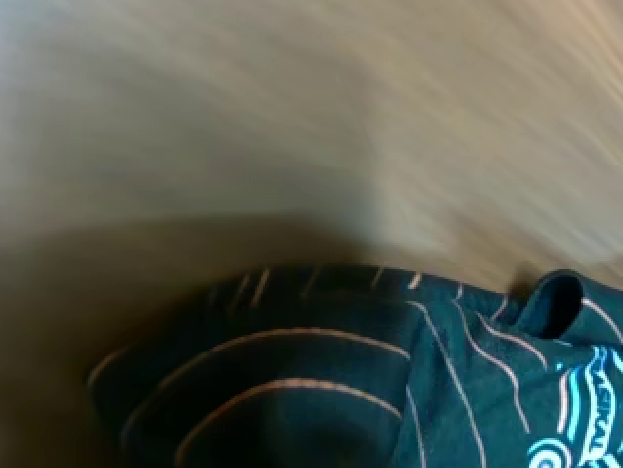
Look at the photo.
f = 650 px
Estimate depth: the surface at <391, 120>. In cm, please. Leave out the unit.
9.7
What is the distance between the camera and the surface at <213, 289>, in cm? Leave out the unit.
8.8
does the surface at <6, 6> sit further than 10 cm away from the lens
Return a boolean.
false
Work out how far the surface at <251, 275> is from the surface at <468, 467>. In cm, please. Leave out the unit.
4.9
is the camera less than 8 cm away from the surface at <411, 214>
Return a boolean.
false
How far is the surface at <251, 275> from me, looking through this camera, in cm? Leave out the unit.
9.0
